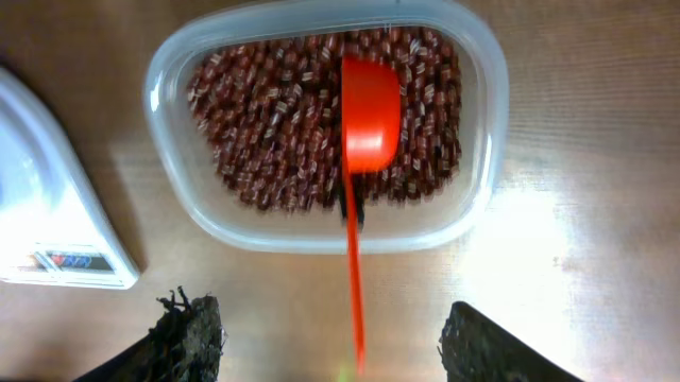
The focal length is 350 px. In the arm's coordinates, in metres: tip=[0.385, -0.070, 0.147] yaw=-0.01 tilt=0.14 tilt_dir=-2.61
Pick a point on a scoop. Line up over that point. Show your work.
Scoop: at (372, 110)
Spot straight below the gripper: (360, 173)
Offset right in the picture ~ 0.005 m
Offset up in the picture ~ 0.032 m
Picture right, in the arm's axes = (cos(yaw), sin(yaw)) = (cos(-0.01), sin(-0.01)) = (1.000, -0.010)
Picture up, in the arm's axes = (-sin(yaw), cos(yaw)) = (0.010, 1.000)
Move = offset right * picture right + offset up * picture up = 0.005 * (1.000, -0.010) + 0.032 * (0.010, 1.000) = (0.005, 0.032) m
Goal = tip + move = (0.385, -0.070) + (0.005, 0.032) = (0.390, -0.038) m
Distance to move = sqrt(0.005**2 + 0.032**2) = 0.032 m
Lined up to begin with (within 0.02 m)? 0.032 >= 0.02, so no
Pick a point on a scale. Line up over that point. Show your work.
Scale: at (62, 249)
Spot straight below the gripper: (360, 173)
Offset right in the picture ~ -0.266 m
Offset up in the picture ~ -0.117 m
Picture right, in the arm's axes = (cos(yaw), sin(yaw)) = (cos(-0.01), sin(-0.01)) = (1.000, -0.010)
Picture up, in the arm's axes = (-sin(yaw), cos(yaw)) = (0.010, 1.000)
Move = offset right * picture right + offset up * picture up = -0.266 * (1.000, -0.010) + (-0.117) * (0.010, 1.000) = (-0.267, -0.114) m
Goal = tip + move = (0.385, -0.070) + (-0.267, -0.114) = (0.118, -0.184) m
Distance to move = sqrt((-0.267)**2 + (-0.114)**2) = 0.290 m
Lined up to begin with (within 0.02 m)? 0.290 >= 0.02, so no
